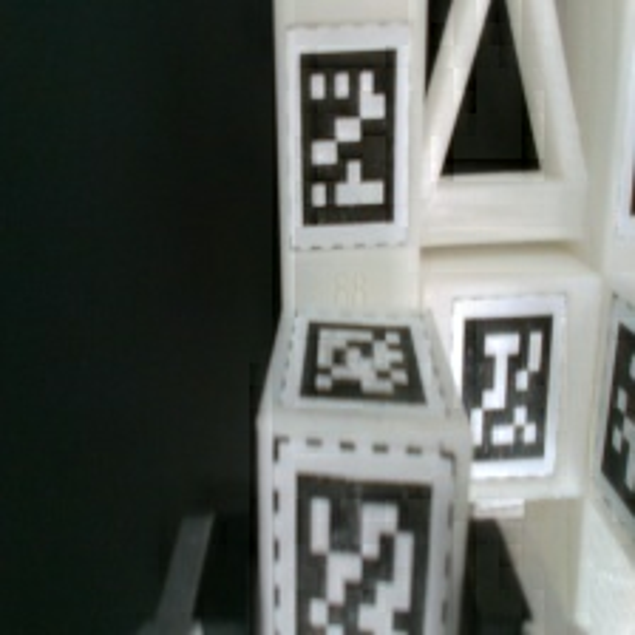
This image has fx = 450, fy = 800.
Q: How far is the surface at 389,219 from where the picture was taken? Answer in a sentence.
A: The range from the camera to the surface at 389,219 is 9.4 centimetres.
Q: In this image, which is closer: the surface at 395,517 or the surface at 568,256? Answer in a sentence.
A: Comparing the surface at 395,517 and the surface at 568,256, the smaller distance from the camera belongs to the surface at 395,517.
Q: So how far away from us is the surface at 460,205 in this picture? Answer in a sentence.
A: From where the picture was taken, the surface at 460,205 is about 10.2 centimetres away.
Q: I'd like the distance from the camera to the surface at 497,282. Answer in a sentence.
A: Along the camera's viewing axis, the surface at 497,282 is 9.8 centimetres out.
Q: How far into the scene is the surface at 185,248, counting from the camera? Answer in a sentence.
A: The camera is separated from the surface at 185,248 by 19.9 centimetres.
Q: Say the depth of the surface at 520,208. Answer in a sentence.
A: From where the picture was taken, the surface at 520,208 is about 10.3 centimetres away.
